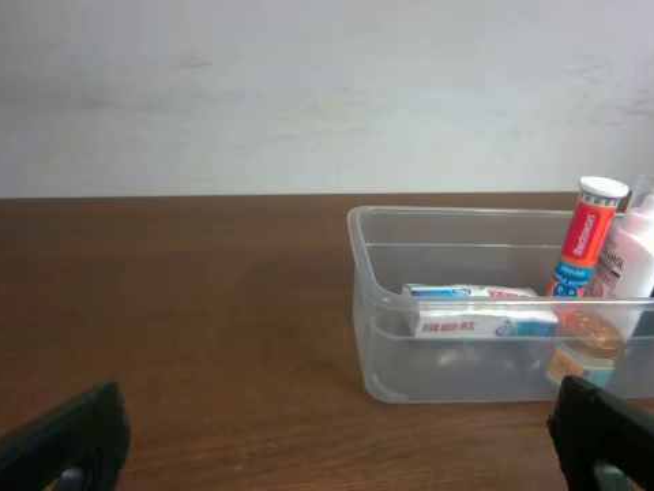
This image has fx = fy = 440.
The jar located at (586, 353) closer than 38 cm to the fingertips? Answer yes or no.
Yes
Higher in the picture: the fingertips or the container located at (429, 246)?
The container located at (429, 246) is higher in the picture.
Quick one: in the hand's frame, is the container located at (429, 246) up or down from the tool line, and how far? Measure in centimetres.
The gripper should go 9.7 cm down.
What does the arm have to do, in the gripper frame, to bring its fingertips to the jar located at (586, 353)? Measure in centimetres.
It's 16.7 cm right, 12.7 cm down and 16.9 cm forward in the gripper's frame.
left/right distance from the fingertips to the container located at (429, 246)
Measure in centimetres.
Should be 7.4 cm right.
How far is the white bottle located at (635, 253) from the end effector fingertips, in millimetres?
About 344 mm.
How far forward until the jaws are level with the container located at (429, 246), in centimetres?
Estimated 27.5 cm.
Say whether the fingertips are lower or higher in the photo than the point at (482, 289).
In the photo, the fingertips appear lower than the point at (482, 289).
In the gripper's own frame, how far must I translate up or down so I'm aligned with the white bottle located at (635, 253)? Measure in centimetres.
Move 8.6 cm down.
